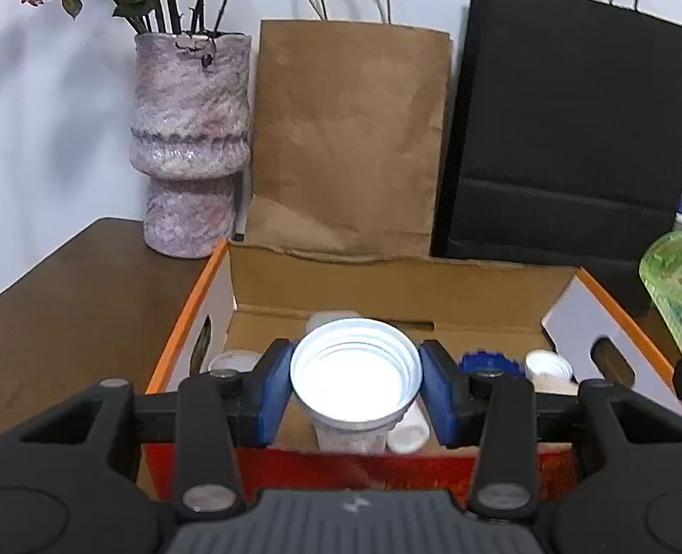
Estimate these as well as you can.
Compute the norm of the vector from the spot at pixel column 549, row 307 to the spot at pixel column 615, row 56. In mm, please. 255 millimetres
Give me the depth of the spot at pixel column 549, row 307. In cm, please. 45.3 centimetres
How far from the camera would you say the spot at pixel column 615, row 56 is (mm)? 399 millimetres
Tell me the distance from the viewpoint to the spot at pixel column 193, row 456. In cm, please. 7.3 centimetres
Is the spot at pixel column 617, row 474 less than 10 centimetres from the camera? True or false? true
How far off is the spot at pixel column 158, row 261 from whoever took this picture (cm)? 52.3 centimetres
